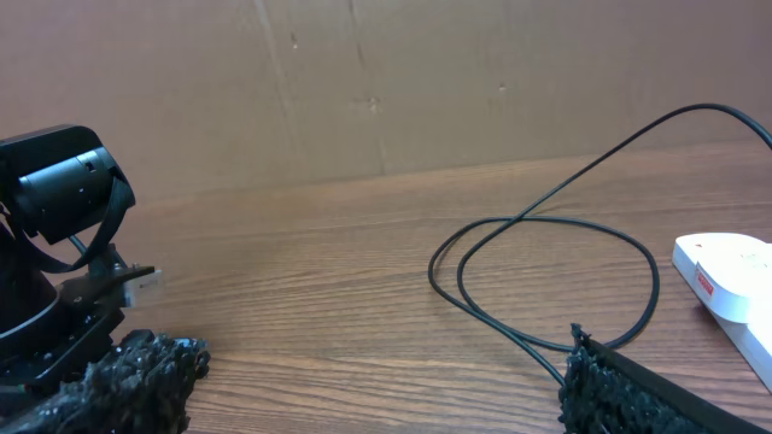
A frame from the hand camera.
The white plug block at (721, 261) sits thirty-one centimetres from the gripper's fingertips.
